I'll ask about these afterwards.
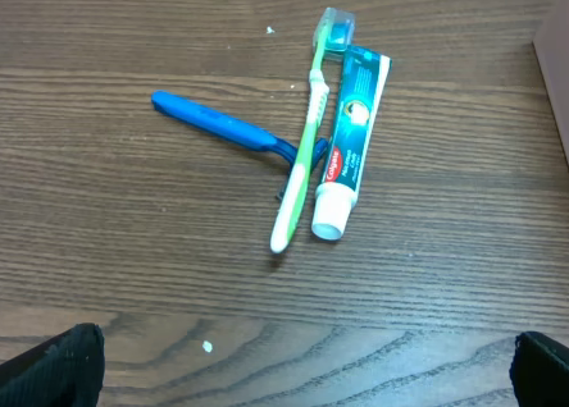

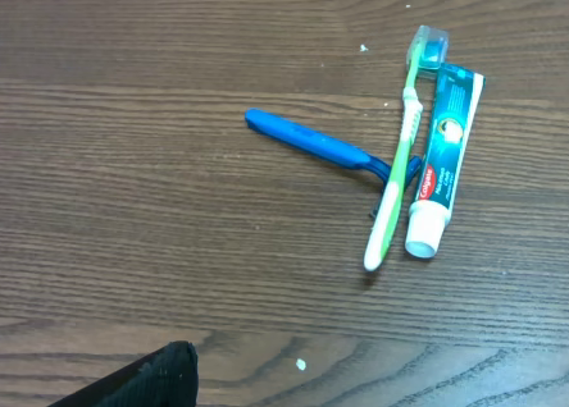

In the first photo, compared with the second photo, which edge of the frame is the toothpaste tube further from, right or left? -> Right
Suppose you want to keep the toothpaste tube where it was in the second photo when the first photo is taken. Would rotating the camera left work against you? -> No
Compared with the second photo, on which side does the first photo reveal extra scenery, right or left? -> Right
